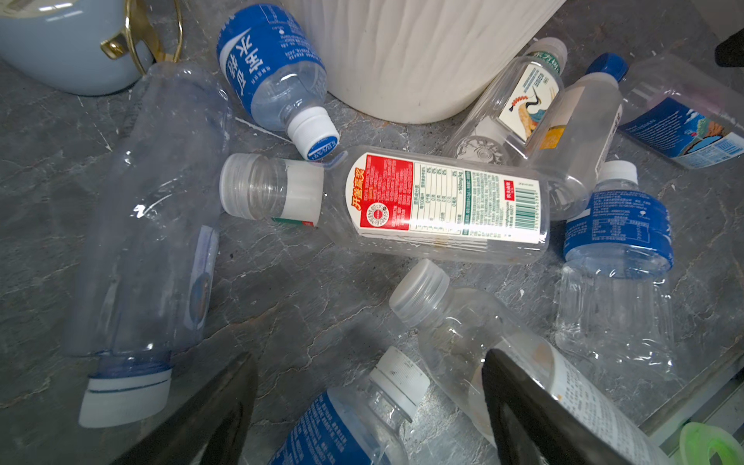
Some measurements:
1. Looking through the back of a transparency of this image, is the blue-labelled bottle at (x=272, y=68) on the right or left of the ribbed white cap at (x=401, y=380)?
Right.
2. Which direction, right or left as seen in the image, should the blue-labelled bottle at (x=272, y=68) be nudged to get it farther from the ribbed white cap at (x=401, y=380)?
Left.
